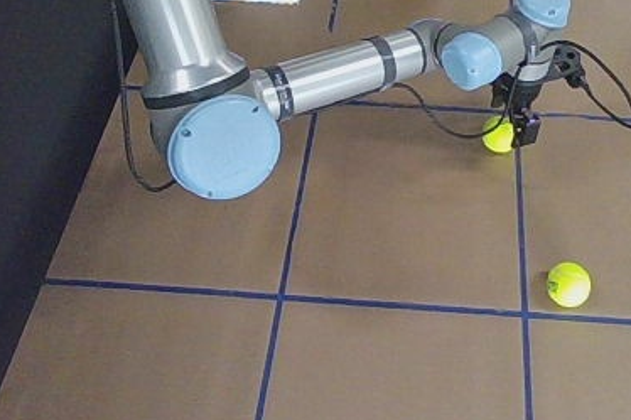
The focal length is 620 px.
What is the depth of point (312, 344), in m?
0.980
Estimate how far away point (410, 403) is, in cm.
93.0
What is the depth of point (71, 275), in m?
1.044
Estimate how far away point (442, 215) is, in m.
1.112
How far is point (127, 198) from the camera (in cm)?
112.6
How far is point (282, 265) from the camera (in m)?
1.055
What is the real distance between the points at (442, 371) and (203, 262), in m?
0.438
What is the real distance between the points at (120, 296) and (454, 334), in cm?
55.1
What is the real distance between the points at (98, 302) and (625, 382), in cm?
84.4
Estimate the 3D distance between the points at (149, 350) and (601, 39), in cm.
106.0
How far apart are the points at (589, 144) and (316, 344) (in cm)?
62.3
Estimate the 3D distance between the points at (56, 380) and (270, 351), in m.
0.326
